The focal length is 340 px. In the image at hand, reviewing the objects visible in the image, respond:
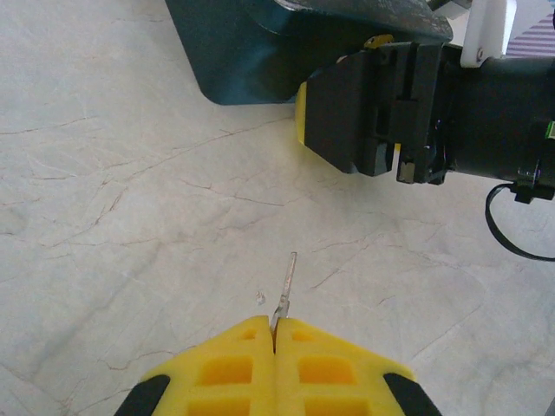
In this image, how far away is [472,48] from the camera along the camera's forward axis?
0.151 m

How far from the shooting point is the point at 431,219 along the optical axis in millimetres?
273

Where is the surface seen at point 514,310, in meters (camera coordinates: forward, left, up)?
(0.291, -0.209, -0.088)

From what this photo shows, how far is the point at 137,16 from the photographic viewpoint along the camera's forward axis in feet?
0.629

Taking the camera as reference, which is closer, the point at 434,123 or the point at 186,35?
the point at 434,123

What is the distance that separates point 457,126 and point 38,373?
0.197 metres

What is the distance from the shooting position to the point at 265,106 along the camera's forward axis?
0.723 feet

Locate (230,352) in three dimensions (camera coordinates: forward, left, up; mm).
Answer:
(72, 9, -30)

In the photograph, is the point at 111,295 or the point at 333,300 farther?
the point at 333,300

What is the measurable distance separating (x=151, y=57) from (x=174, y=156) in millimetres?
62

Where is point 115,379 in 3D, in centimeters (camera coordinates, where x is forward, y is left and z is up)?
(12.5, 5.8, -6.3)

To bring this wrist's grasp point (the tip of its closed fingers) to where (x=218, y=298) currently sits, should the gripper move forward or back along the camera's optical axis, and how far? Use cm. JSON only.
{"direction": "forward", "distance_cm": 6.4}

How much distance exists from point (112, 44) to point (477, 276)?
12.10 inches

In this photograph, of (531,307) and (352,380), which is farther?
(531,307)

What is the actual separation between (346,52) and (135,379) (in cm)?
18.5

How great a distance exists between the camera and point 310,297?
7.24 inches

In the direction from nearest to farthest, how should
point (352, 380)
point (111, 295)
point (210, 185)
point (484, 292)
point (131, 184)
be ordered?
point (352, 380), point (111, 295), point (131, 184), point (210, 185), point (484, 292)

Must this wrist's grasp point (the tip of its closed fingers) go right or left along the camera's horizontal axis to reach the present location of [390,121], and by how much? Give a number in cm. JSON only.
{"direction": "right", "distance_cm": 5.4}

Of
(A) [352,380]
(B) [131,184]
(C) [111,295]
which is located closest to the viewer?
(A) [352,380]

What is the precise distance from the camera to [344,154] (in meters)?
0.182

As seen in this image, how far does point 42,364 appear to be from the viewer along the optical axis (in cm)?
11.6

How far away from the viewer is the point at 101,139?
0.155 metres

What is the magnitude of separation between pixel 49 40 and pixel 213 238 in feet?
0.400

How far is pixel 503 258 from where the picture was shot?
1.026 ft

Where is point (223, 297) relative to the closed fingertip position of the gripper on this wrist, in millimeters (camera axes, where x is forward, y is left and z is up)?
(66, 24, -6)

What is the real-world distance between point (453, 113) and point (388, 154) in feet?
0.116

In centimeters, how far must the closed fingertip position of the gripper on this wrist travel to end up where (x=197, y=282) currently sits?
7.1
